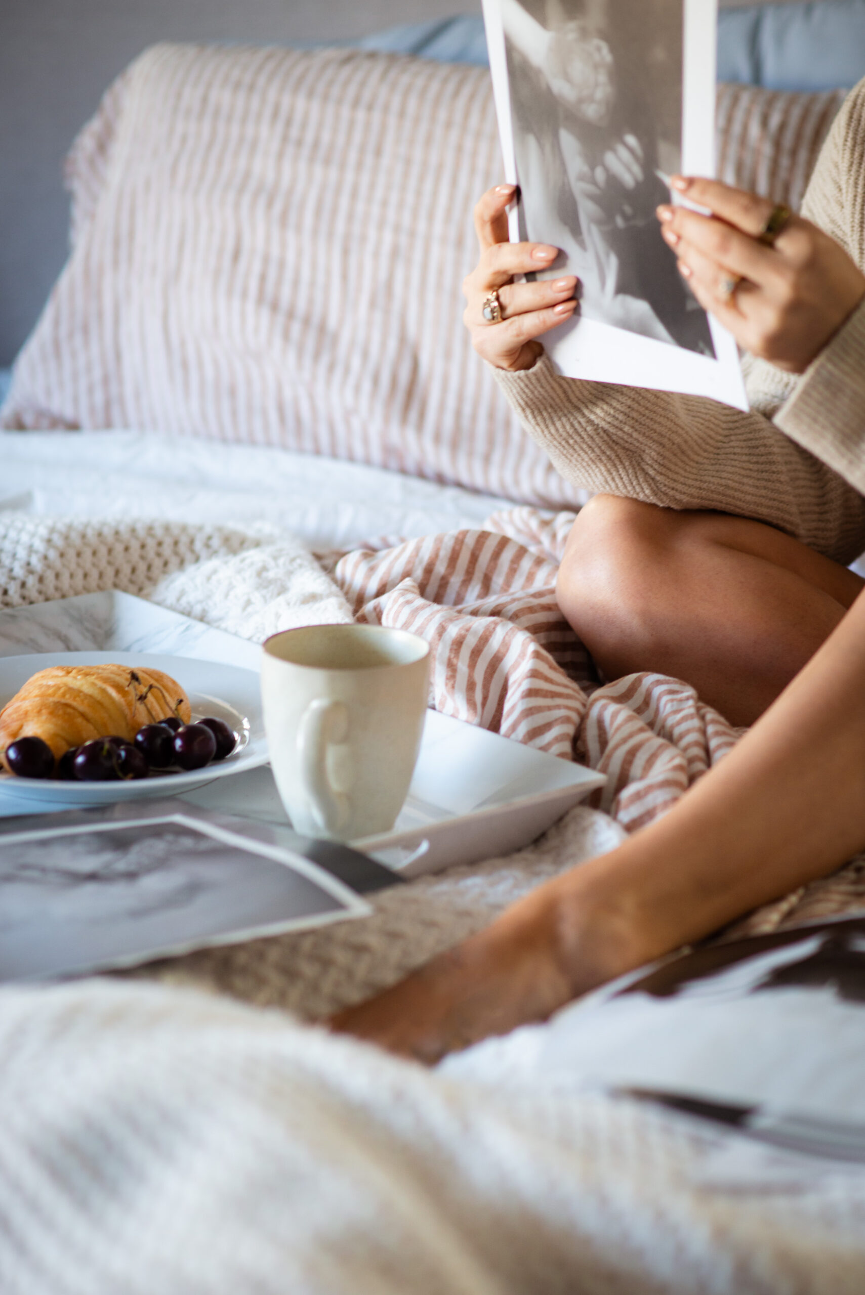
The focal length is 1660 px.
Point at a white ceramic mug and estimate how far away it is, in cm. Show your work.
Pixel: (344, 724)
Opposite edges: (339, 838), (347, 626)
Size in pixels = √((347 - 339)² + (838 - 626)²) = 212 px
Real size ≈ 10.5 cm
Distance from the camera = focal length · real size / size in pixels = 1660 · 10.5 / 212 = 82.2 cm
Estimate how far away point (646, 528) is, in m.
1.085
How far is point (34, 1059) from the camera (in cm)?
65.9
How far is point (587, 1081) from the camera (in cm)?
68.7
